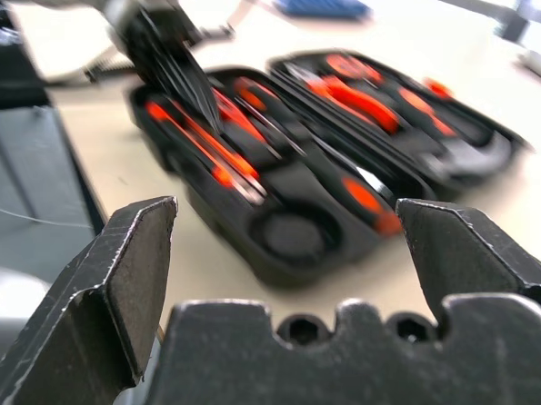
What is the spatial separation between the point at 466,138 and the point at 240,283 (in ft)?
0.842

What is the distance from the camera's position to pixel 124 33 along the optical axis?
0.266m

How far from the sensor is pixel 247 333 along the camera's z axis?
49 mm

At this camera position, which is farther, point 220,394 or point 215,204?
point 215,204

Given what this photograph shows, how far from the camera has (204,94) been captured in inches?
10.90

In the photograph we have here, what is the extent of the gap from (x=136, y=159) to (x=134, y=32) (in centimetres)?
9.5

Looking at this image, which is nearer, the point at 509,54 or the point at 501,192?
the point at 501,192

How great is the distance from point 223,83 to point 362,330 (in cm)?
35.0

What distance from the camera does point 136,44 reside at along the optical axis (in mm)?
268

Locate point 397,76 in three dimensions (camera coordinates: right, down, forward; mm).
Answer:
(146, -145, 411)

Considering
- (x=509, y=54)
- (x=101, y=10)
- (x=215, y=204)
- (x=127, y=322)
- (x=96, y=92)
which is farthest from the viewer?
(x=509, y=54)

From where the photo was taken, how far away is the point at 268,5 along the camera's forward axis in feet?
2.359

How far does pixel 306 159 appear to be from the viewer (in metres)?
0.269

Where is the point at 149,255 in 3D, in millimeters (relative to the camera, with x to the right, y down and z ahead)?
(-26, 12, 77)

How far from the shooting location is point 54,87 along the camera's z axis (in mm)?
354

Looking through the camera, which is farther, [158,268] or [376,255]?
[376,255]

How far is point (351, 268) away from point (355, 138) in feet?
0.387

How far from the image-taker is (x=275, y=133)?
0.293 m

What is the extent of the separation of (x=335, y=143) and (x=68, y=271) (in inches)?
10.14

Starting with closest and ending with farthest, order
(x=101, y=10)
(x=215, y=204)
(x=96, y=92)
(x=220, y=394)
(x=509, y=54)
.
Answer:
(x=220, y=394) < (x=215, y=204) < (x=101, y=10) < (x=96, y=92) < (x=509, y=54)

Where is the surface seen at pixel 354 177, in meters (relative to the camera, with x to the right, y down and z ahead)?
(0.059, -0.018, 0.256)

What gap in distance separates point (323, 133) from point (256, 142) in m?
0.061

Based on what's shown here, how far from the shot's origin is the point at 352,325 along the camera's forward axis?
0.050m
